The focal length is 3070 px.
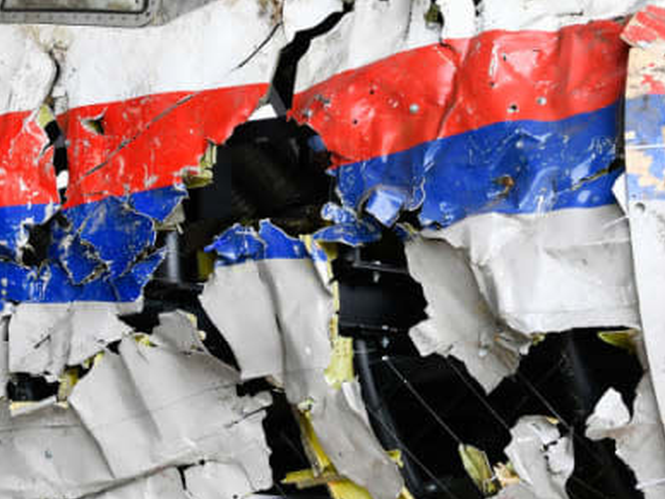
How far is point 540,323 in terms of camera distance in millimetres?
9171

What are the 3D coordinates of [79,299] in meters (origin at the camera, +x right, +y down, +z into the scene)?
(-0.84, 0.17, 10.28)

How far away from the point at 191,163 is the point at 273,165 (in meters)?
1.11

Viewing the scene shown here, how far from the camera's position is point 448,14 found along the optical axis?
10.1m

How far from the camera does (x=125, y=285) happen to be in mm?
10163

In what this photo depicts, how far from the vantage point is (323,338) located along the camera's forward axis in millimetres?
9732

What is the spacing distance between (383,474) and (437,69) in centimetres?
132

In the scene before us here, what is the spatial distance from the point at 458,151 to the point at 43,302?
162 cm

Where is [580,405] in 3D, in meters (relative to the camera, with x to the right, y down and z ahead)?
(0.75, 0.47, 9.32)

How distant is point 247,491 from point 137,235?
0.92 metres

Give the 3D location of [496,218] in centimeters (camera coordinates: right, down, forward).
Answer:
(50, -9, 940)

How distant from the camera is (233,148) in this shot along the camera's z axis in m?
10.4

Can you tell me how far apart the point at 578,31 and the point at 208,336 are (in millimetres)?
1567

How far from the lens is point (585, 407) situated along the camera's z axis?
366 inches

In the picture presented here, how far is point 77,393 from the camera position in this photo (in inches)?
402

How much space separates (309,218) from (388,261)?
0.38 meters

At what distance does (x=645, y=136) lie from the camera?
9.30 meters

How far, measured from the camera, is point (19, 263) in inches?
415
